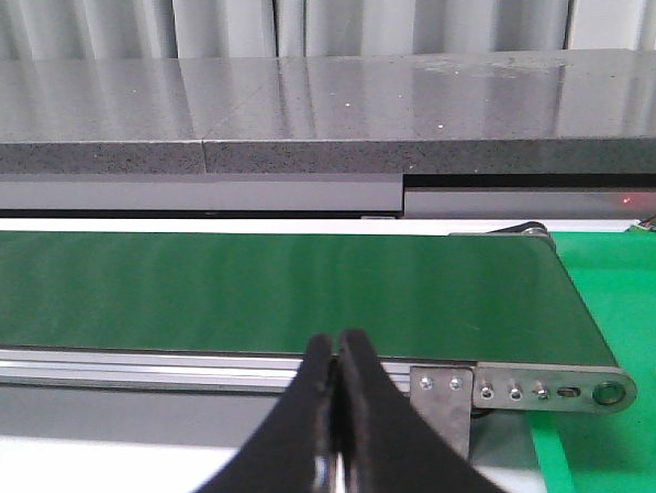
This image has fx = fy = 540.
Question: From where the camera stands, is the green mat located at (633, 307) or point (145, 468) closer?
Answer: point (145, 468)

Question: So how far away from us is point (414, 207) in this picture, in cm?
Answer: 62.3 cm

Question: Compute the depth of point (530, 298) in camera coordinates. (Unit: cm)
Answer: 34.5 cm

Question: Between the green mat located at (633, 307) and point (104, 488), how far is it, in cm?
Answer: 40.8 cm

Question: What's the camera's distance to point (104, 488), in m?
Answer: 0.318 m

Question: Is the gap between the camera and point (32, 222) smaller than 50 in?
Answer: yes

